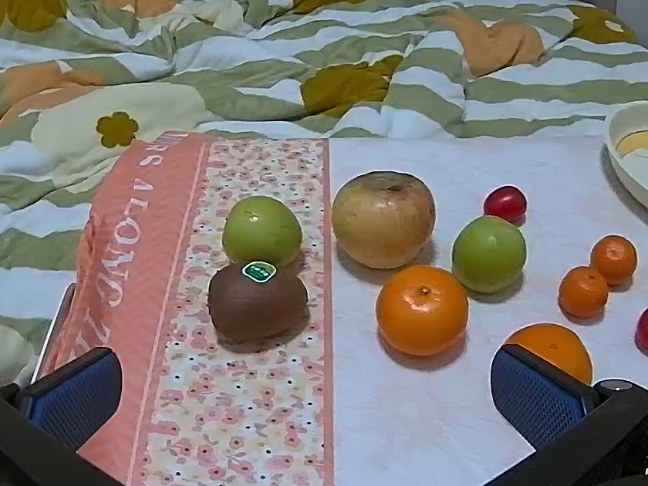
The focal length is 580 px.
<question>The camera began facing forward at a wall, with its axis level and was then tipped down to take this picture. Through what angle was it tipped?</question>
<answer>45°.</answer>
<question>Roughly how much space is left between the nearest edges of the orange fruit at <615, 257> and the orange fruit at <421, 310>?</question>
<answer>5 in.</answer>
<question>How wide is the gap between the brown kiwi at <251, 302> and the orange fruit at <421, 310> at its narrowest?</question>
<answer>2 in.</answer>
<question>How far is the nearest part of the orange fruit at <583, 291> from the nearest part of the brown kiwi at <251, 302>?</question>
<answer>7 in.</answer>
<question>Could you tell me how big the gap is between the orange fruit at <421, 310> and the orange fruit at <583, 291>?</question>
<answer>3 in.</answer>
